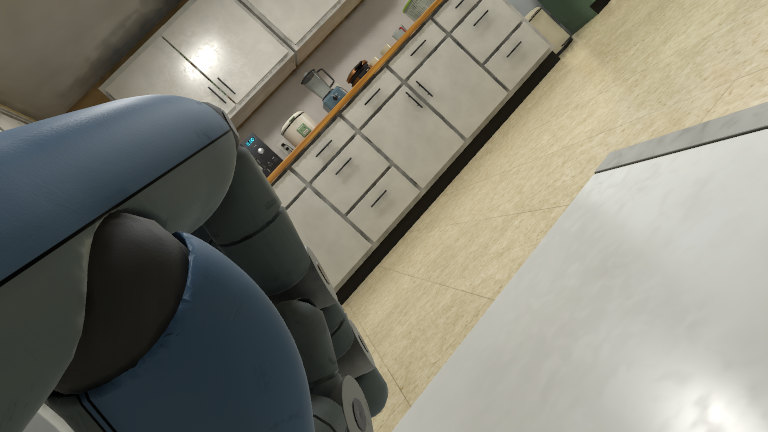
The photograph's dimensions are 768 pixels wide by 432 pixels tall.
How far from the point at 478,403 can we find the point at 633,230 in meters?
0.234

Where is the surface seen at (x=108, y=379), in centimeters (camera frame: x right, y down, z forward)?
(-5.3, 3.2, 10.6)

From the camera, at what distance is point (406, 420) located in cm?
69.6

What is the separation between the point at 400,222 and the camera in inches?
144.99

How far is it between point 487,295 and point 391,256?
206.9 cm

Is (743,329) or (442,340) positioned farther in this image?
(442,340)

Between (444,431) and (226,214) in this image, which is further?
(444,431)

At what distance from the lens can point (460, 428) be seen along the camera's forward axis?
555mm

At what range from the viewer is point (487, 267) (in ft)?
4.990

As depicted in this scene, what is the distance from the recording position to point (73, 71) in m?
3.675

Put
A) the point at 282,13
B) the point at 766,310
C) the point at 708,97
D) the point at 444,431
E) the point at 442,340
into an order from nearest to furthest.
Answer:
the point at 766,310 → the point at 444,431 → the point at 708,97 → the point at 442,340 → the point at 282,13

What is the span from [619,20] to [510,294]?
2772 millimetres

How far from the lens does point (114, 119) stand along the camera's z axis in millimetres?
133

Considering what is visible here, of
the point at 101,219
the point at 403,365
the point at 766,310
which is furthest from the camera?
the point at 403,365

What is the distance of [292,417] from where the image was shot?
128mm

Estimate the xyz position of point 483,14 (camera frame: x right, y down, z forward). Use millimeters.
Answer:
(676, -1369, 3730)

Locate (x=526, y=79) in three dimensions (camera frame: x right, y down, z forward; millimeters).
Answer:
(986, -945, 3798)

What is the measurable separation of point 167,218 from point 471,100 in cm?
372.8

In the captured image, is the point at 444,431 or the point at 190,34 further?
the point at 190,34

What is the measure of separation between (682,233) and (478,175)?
2.507 metres

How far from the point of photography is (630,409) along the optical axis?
36.7 cm

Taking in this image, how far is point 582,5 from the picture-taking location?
13.552 ft

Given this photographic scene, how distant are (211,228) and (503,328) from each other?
1.656 ft
